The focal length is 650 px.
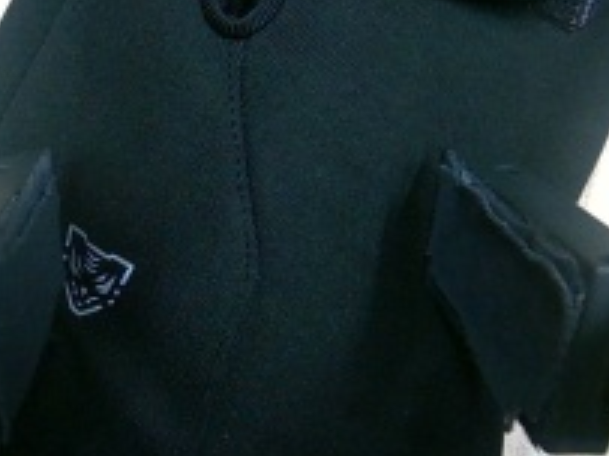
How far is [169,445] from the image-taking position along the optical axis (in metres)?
0.09

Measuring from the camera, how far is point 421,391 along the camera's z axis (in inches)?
3.95

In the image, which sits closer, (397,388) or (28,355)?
(28,355)

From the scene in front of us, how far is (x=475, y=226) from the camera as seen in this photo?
90 millimetres

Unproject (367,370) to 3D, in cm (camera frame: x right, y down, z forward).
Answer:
(0.9, 2.1, 9.9)

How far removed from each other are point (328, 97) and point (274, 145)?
0.037 ft

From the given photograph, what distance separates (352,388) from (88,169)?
5.1 centimetres

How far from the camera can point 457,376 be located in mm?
101

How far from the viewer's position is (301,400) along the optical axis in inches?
3.76

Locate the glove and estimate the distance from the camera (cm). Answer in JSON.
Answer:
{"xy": [286, 76], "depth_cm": 9.8}

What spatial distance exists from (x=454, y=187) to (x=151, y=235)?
43mm

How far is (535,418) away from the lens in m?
0.08

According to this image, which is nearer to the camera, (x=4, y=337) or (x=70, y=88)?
(x=4, y=337)

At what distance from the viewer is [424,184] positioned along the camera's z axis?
0.10m

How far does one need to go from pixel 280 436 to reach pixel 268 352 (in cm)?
1.2

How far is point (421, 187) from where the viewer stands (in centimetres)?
10.4

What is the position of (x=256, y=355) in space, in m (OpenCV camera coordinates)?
(-0.007, 0.018, 0.094)
